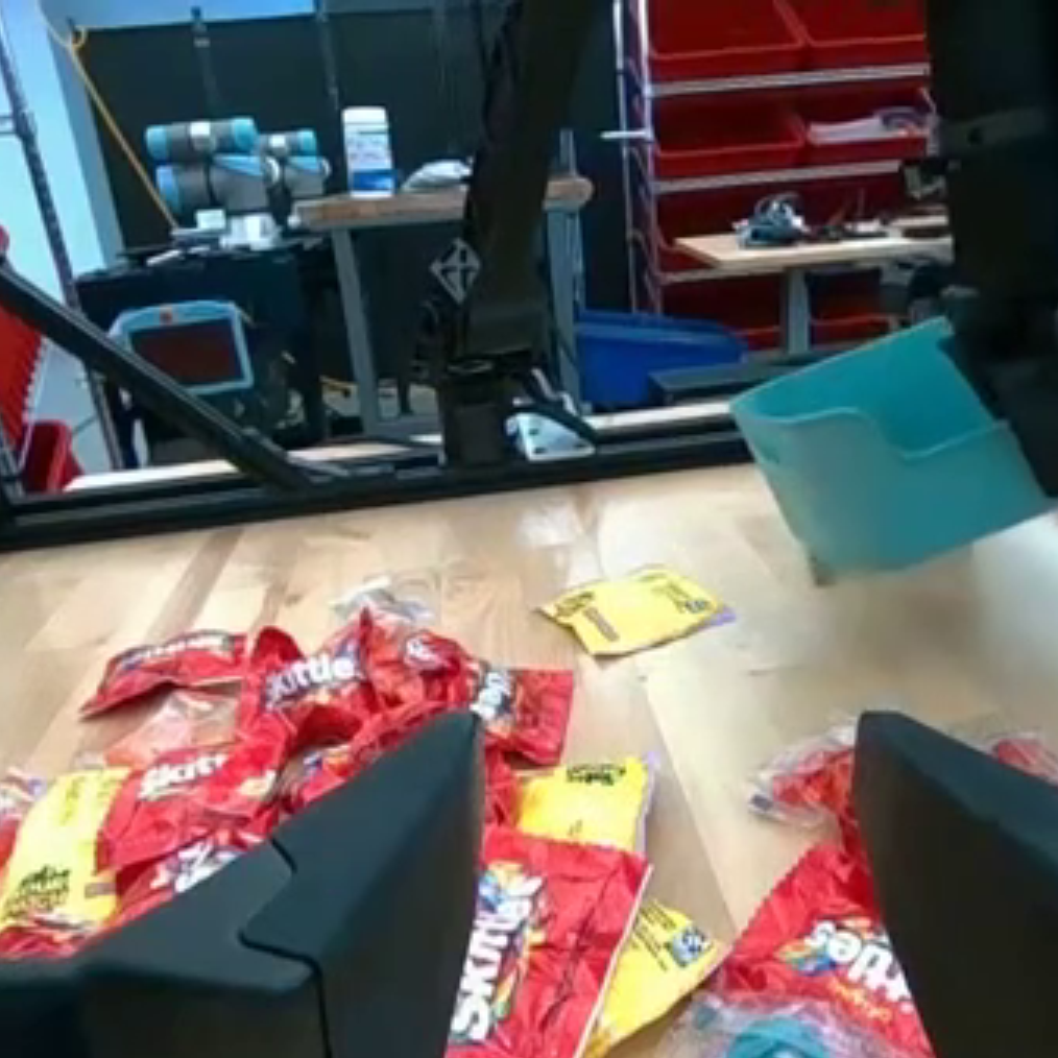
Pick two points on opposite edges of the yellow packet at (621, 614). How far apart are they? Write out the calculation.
Physical span: about 7.6 cm
Opposite edges: (574, 629), (706, 588)
Apparent span = sqrt((706 - 574)^2 + (629 - 588)^2) = 138 px
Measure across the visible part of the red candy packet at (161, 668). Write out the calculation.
Physical span: about 7.0 cm
Opposite edges: (101, 682), (241, 651)
Apparent span = sqrt((241 - 101)^2 + (682 - 651)^2) = 143 px
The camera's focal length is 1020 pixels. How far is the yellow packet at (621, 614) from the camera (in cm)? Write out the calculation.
Distance from the camera = focal length * physical span / apparent span = 1020 * 7.6 / 138 = 56.2 cm
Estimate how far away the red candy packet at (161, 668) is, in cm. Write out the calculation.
Distance from the camera = focal length * physical span / apparent span = 1020 * 7.0 / 143 = 49.9 cm
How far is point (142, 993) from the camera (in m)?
0.04
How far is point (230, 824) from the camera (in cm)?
34.8
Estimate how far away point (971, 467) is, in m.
0.41
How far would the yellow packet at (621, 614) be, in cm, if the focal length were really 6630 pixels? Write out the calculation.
Distance from the camera = focal length * physical span / apparent span = 6630 * 7.6 / 138 = 365.1 cm
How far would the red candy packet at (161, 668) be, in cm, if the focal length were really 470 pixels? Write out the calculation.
Distance from the camera = focal length * physical span / apparent span = 470 * 7.0 / 143 = 23.0 cm
